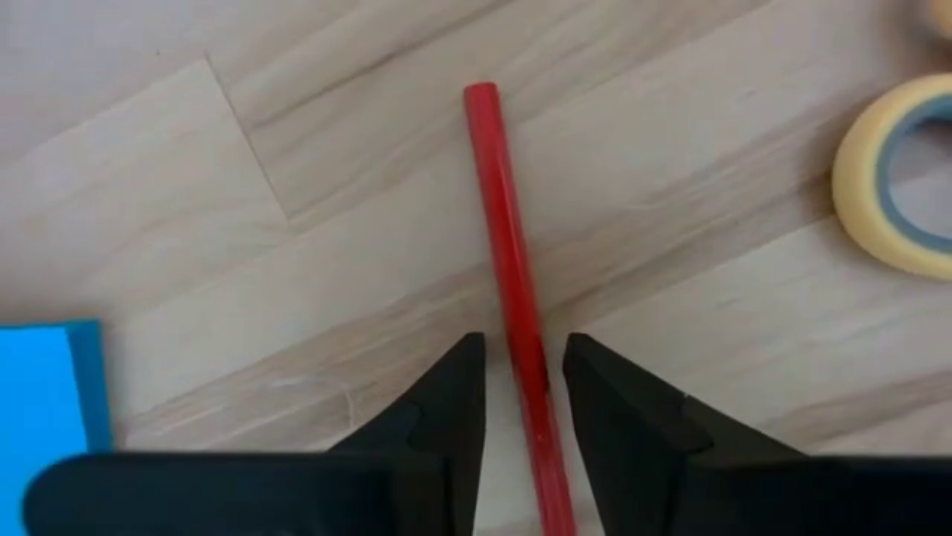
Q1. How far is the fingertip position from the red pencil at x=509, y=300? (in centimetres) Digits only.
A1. 1.7

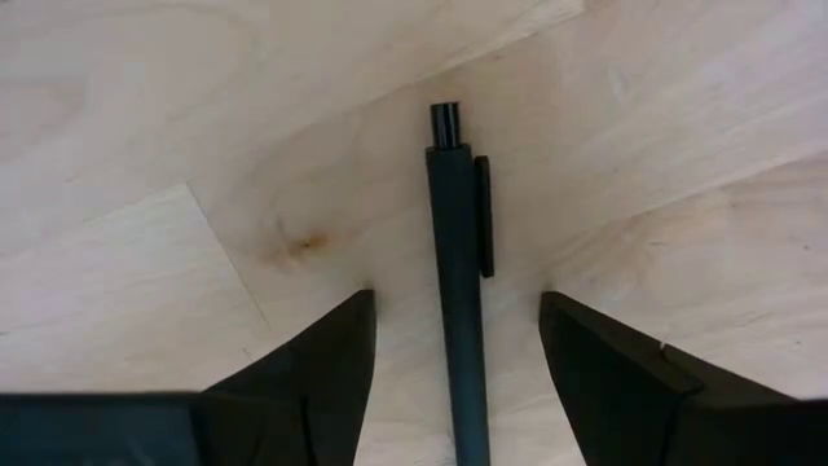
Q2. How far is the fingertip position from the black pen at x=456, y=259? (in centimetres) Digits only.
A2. 1.7

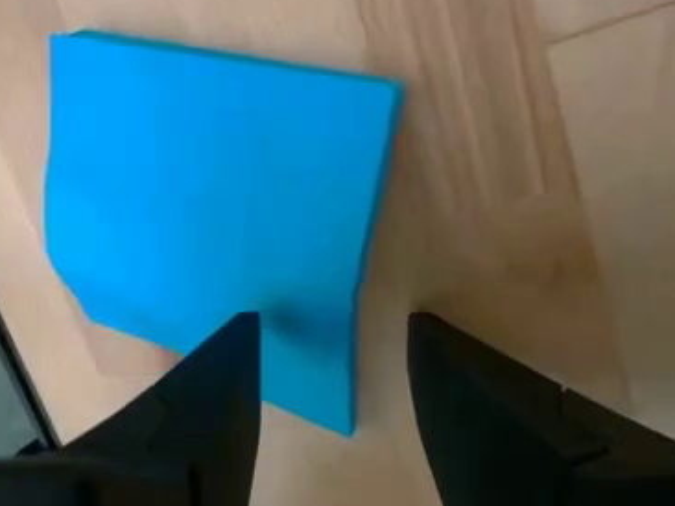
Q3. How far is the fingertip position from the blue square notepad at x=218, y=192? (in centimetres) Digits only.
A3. 3.4

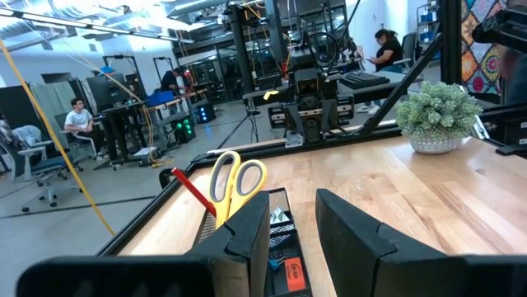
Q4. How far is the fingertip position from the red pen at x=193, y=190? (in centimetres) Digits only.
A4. 21.9

